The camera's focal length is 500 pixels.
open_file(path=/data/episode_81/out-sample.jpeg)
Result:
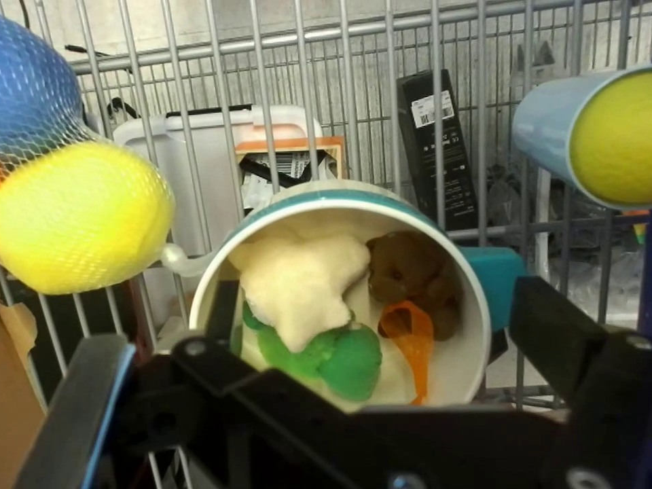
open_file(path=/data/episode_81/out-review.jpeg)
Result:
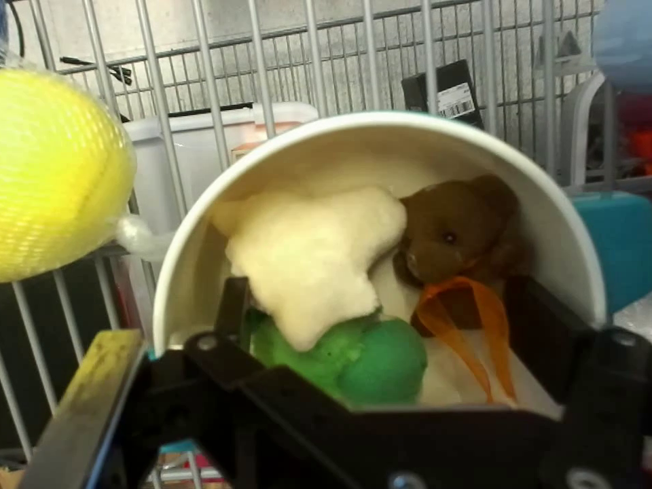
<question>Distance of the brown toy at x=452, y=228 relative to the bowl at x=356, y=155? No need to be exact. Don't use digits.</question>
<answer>four centimetres</answer>
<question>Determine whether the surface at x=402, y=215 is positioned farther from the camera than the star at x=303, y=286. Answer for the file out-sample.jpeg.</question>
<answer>no</answer>
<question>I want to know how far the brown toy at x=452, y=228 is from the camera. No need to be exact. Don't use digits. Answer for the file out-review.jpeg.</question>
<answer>sixteen centimetres</answer>
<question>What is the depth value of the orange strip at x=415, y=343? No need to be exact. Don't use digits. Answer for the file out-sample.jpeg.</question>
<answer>twenty-three centimetres</answer>
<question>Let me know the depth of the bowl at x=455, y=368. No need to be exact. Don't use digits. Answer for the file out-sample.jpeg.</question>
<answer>twenty-two centimetres</answer>
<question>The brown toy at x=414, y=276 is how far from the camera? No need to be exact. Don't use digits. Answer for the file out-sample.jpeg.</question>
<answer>twenty-three centimetres</answer>
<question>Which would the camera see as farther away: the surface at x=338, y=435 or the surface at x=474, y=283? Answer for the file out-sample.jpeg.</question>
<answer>the surface at x=474, y=283</answer>
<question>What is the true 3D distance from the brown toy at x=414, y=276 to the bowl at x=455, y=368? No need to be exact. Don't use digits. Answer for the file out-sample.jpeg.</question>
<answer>four centimetres</answer>
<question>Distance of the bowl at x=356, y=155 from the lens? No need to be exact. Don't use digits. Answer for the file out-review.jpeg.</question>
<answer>sixteen centimetres</answer>
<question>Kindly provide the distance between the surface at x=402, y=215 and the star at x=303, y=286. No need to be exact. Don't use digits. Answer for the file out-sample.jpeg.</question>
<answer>six centimetres</answer>
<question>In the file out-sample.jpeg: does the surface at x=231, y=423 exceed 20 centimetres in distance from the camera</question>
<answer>no</answer>
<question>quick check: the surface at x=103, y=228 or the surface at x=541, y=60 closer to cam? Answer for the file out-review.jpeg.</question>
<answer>the surface at x=103, y=228</answer>
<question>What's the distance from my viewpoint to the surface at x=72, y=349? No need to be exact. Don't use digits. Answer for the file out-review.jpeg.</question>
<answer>twenty-two centimetres</answer>
